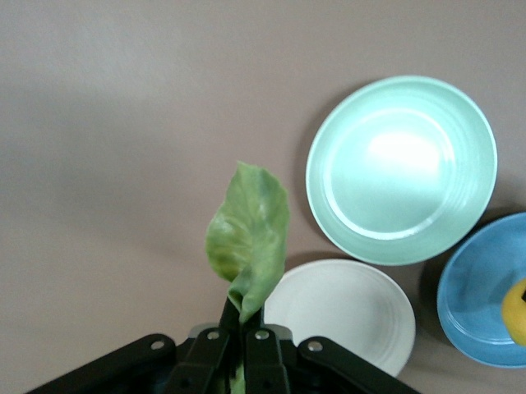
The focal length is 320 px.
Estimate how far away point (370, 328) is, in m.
0.389
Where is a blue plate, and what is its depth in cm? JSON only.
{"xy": [486, 266], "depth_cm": 36.5}
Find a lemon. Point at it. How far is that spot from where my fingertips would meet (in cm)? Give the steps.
Where the fingertips would meet: pixel (245, 320), depth ≈ 16.4 cm
Lemon: pixel (514, 305), depth ≈ 32.5 cm
Ahead = object depth − fingertip depth = 32.5 − 16.4 = 16.1 cm
Right of the fingertips ≈ 26.6 cm
Down from the fingertips ≈ 4.6 cm
Distance = √(ahead² + right² + down²) = √(16.1² + 26.6² + 4.6²) = 31.4 cm
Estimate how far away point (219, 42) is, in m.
0.325
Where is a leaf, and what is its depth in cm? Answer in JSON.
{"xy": [247, 230], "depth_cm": 14.4}
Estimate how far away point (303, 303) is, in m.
0.384
